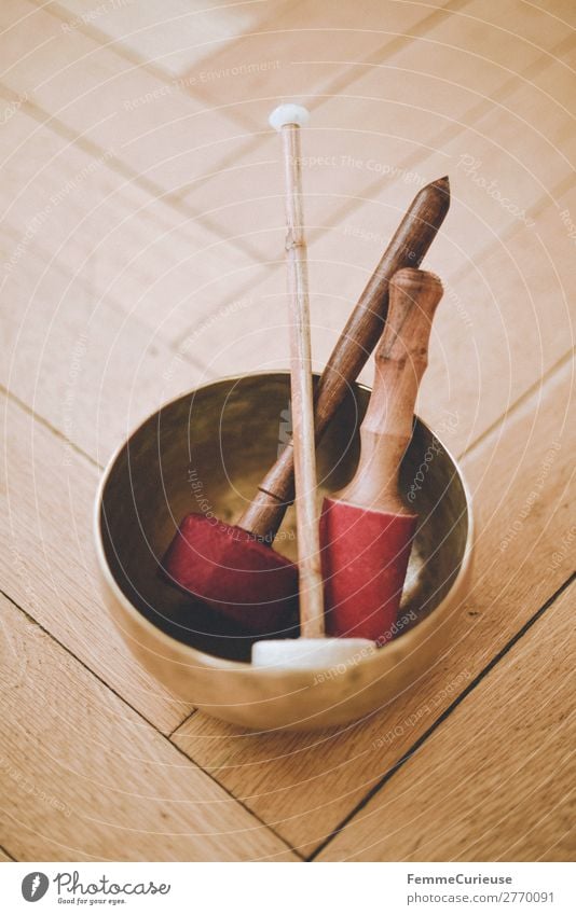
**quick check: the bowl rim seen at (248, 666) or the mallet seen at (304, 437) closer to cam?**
The bowl rim

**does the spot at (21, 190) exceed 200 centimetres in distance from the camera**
Nope

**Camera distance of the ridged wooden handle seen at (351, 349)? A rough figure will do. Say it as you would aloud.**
Sixty-three centimetres

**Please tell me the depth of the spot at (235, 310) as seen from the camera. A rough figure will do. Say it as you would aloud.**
Seventy-nine centimetres

